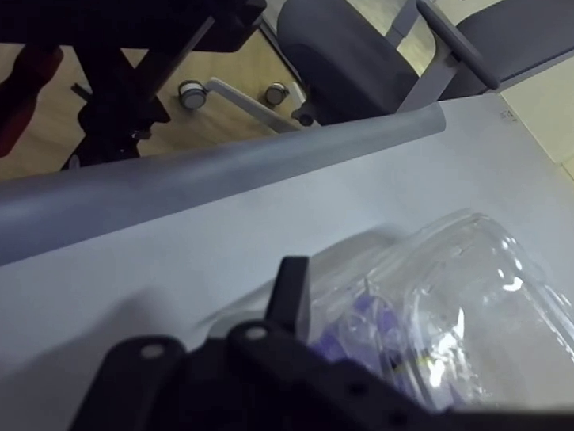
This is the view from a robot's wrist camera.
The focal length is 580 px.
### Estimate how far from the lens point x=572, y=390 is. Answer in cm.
41.8

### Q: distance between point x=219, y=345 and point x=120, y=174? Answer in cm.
14.2

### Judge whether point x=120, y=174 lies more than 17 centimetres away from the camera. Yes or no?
yes

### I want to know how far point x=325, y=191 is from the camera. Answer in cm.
34.8

